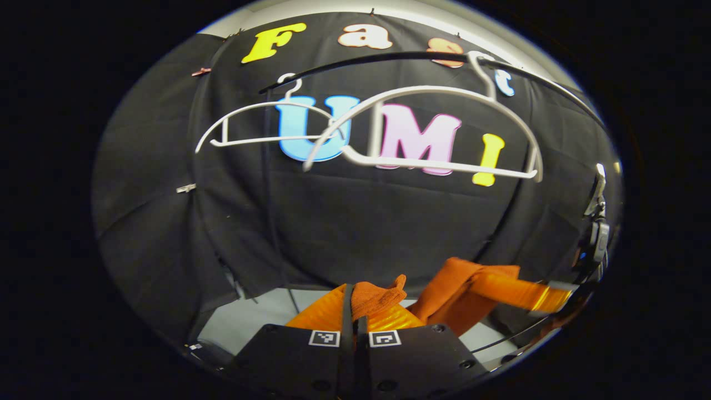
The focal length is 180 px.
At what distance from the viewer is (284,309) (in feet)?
3.05

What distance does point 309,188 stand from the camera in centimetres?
70.5

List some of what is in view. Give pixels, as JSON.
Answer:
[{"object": "orange knitted cloth garment", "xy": [377, 300]}, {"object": "dark curved rail", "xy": [400, 56]}]

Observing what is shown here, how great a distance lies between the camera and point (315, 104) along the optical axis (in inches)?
23.01

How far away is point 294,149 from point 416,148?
48.2 cm

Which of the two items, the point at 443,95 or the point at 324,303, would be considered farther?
the point at 443,95

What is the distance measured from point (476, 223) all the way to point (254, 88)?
4.350ft

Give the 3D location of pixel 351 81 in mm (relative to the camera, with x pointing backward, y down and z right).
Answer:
(-553, -545, -12)

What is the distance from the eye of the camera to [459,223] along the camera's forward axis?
786 mm

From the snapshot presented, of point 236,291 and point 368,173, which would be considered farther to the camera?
point 236,291

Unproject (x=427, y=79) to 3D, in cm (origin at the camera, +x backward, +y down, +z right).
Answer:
(-54.0, -60.5, 31.9)

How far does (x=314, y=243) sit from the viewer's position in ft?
2.68

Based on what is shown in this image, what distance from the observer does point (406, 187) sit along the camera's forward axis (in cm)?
69.4

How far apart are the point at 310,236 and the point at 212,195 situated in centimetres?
57.6

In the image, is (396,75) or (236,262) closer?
(396,75)

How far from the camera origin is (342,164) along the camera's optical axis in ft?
2.18

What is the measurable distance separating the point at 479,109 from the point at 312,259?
1213mm

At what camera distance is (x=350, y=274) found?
0.91 meters
